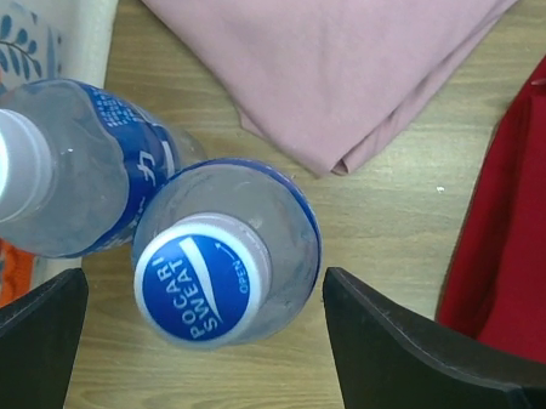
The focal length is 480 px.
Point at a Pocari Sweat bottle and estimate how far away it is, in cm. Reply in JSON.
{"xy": [57, 165], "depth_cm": 13.1}
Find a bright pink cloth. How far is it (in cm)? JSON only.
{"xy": [330, 28], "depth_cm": 27.4}
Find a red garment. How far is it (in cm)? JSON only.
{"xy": [527, 280], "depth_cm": 25.7}
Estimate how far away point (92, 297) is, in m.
0.331
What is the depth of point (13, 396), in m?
0.098
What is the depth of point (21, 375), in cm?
10.1
